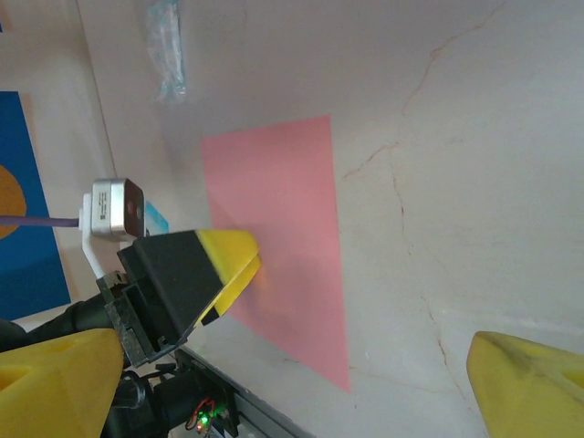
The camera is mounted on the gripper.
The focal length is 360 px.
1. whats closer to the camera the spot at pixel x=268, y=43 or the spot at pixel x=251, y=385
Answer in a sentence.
That would be the spot at pixel x=268, y=43.
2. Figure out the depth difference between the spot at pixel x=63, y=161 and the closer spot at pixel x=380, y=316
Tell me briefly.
Approximately 488 mm.
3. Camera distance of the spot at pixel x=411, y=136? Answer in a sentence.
It's roughly 176 mm from the lens.
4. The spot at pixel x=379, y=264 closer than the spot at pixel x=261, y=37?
Yes
